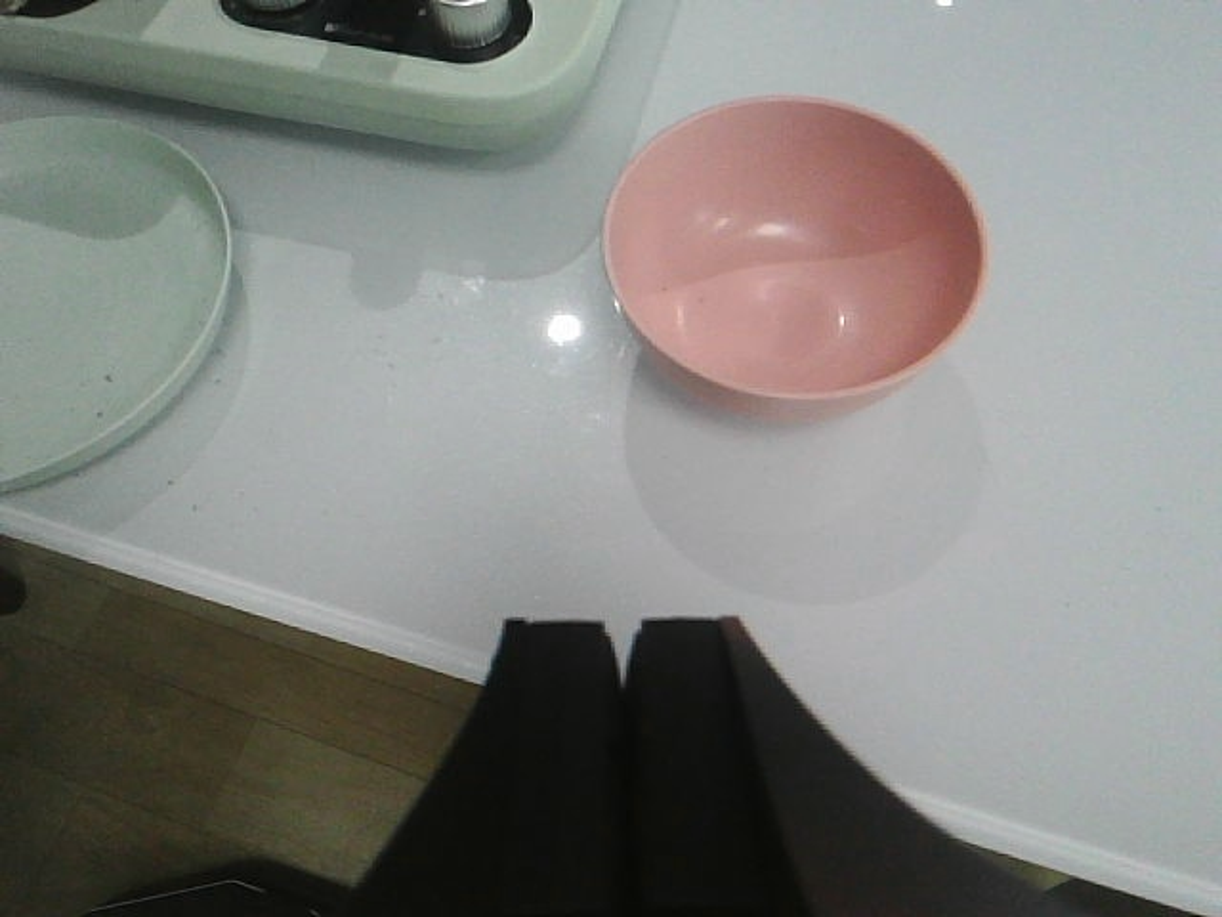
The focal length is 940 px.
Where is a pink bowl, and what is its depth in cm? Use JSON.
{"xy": [795, 247], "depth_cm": 38.3}
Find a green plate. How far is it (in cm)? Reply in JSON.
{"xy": [117, 243], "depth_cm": 40.9}
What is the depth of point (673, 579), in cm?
33.9
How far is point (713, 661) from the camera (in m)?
0.10
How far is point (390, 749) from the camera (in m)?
1.08
